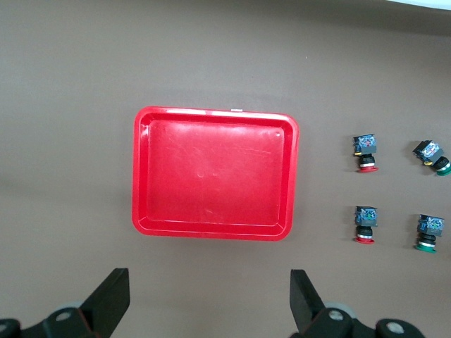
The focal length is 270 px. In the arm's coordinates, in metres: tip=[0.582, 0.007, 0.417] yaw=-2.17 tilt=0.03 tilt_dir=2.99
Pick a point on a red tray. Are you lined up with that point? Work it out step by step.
Red tray: pixel (215, 170)
Going straight down, the gripper lands at: (220, 177)
Gap right in the image ≈ -0.011 m
Gap up in the image ≈ 0.016 m
Image right, in the arm's axes = (cos(yaw), sin(yaw)) = (cos(-2.17), sin(-2.17)) = (-0.564, -0.826)
Image up, in the arm's axes = (-sin(yaw), cos(yaw)) = (0.826, -0.564)
Move = gap right * image right + gap up * image up = -0.011 * (-0.564, -0.826) + 0.016 * (0.826, -0.564) = (0.019, 0.000) m
Target = tip + move = (0.582, 0.007) + (0.019, 0.000) = (0.601, 0.007) m
Length of the move = sqrt(0.019^2 + 0.000^2) = 0.019 m
Lined up (within 0.02 m)? 0.019 < 0.02, so yes
